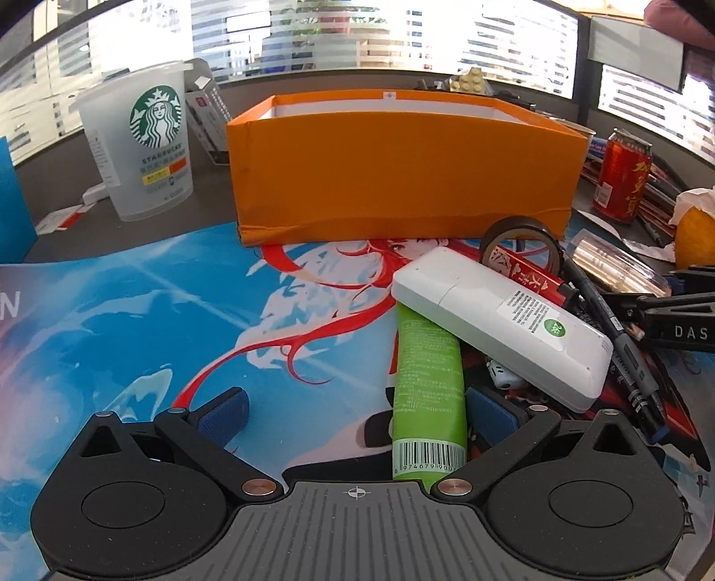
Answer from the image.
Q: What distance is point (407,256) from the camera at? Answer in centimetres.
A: 25
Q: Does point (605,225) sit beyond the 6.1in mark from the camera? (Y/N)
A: Y
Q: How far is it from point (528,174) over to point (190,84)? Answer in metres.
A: 0.40
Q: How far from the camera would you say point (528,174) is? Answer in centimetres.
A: 23
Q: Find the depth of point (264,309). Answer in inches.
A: 8
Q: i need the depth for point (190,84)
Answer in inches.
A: 12
